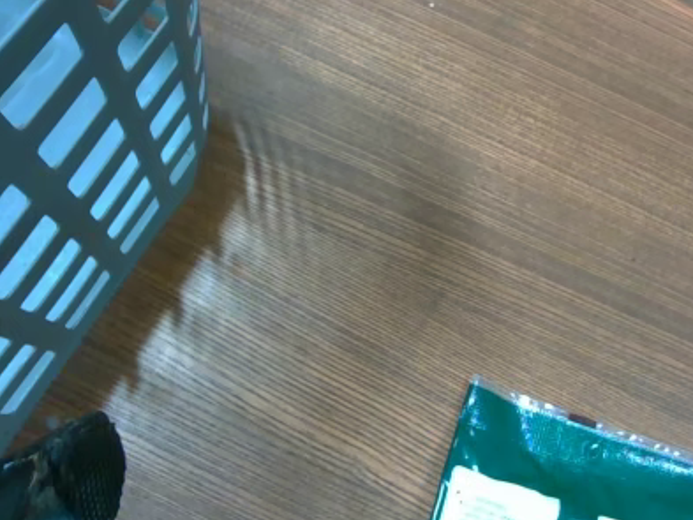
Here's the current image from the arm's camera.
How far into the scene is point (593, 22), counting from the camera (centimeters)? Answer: Looks like 37.3 cm.
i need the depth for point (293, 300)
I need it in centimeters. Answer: Roughly 30.6 cm.
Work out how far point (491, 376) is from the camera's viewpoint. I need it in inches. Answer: Roughly 11.6 in from the viewpoint.
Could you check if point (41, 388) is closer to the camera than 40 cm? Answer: yes
